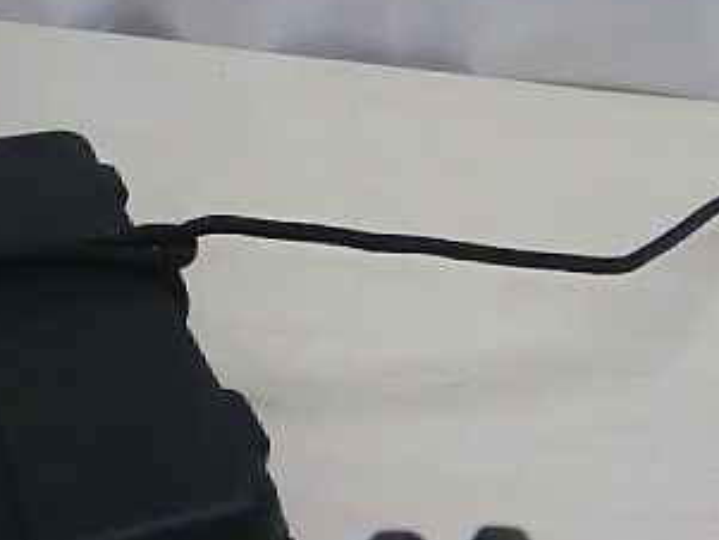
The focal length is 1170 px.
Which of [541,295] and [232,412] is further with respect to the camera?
[541,295]

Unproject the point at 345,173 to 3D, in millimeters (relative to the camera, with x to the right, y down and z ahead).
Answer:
(-7, -49, 601)

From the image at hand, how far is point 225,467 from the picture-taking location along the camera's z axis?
309 mm

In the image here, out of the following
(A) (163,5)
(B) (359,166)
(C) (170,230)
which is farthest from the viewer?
(A) (163,5)

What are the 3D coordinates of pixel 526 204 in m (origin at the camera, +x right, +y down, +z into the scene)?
(0.082, -0.032, 0.577)

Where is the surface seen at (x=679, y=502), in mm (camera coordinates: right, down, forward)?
(106, 77, 381)

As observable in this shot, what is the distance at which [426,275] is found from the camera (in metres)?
0.498

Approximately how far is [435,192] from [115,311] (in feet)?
0.816

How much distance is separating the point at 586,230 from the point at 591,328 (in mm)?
96

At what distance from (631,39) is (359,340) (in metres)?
0.335

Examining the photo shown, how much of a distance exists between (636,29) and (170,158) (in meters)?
0.285

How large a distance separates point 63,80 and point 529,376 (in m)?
0.380

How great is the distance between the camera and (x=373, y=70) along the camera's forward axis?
0.728 m

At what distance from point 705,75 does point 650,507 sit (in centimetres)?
38.7

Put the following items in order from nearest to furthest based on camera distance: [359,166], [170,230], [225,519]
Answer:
[225,519] < [170,230] < [359,166]

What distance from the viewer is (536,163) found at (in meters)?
0.618

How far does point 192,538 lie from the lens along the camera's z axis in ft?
0.958

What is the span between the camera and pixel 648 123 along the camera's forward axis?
66.8cm

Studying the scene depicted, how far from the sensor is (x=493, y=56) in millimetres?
730

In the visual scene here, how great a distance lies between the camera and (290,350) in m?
0.448

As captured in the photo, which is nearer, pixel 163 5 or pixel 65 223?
pixel 65 223

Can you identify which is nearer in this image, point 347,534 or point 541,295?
point 347,534

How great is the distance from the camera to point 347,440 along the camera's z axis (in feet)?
1.316
